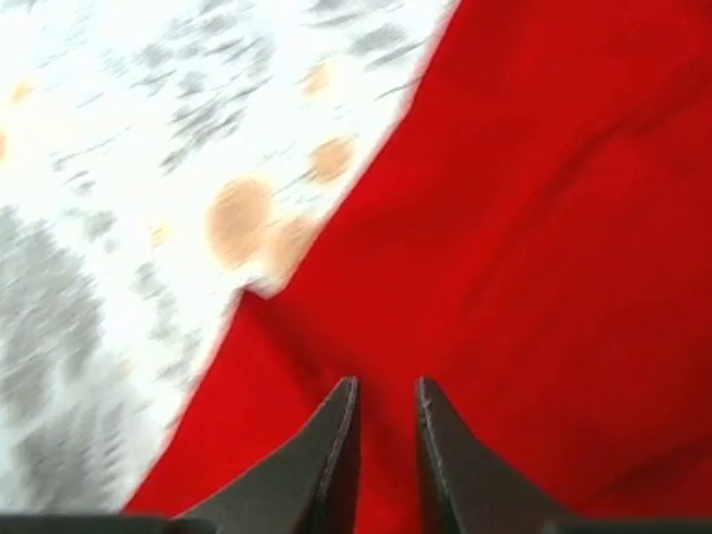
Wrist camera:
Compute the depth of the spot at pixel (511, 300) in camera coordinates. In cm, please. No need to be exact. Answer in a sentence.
The z-distance from the camera to the spot at pixel (511, 300) is 22 cm.
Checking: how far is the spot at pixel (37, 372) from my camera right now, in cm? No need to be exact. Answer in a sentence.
The spot at pixel (37, 372) appears at a camera distance of 39 cm.
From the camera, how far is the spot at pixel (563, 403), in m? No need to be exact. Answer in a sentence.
From where the picture was taken, the spot at pixel (563, 403) is about 0.20 m away.
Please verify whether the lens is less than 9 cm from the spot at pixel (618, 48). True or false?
False
